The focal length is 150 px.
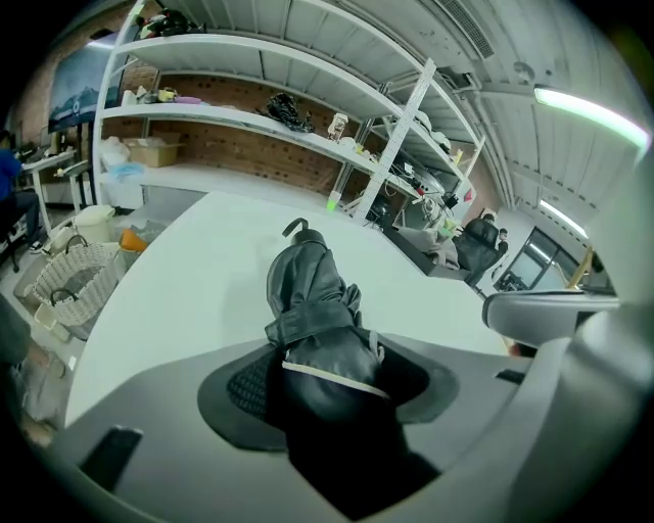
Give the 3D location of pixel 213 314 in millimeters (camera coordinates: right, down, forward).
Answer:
(-92, 43, 102)

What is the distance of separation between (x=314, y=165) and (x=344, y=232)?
1315 mm

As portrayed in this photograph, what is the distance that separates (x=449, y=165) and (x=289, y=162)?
4.791ft

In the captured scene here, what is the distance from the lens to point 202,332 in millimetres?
88

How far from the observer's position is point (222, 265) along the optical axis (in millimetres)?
145

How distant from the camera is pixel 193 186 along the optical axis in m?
0.678

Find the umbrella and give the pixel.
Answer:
[312,305]

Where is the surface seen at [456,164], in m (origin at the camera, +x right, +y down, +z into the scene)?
(1.273, -0.953, 1.133)

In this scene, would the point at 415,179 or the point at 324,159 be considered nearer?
the point at 415,179

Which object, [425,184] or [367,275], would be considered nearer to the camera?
[367,275]

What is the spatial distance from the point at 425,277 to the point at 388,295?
0.180 meters

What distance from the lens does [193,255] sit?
0.446 feet

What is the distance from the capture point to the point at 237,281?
0.139 m

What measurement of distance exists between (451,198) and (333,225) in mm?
1475

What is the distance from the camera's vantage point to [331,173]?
4.724 ft

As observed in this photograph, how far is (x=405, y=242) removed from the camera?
40.7 centimetres

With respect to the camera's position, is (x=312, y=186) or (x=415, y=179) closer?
(x=415, y=179)

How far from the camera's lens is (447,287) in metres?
0.336
